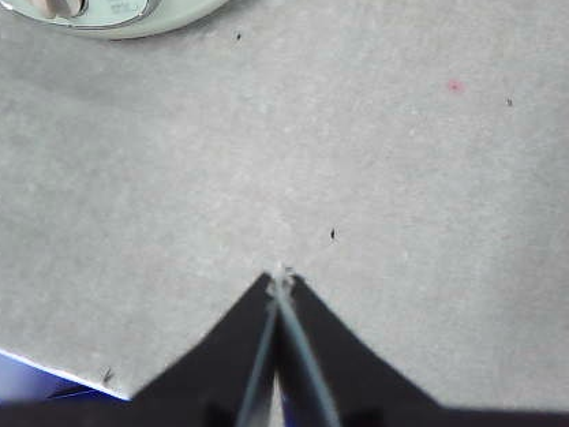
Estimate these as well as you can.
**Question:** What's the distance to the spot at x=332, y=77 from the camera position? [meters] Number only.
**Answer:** 0.427

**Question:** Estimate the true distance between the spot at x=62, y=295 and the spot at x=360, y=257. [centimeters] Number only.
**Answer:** 19.3

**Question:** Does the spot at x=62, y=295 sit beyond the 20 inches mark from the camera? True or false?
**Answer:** false

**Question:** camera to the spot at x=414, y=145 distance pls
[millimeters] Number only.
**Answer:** 406

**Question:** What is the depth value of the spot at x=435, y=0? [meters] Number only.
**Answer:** 0.435

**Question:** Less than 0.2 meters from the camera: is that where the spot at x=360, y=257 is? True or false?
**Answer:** false

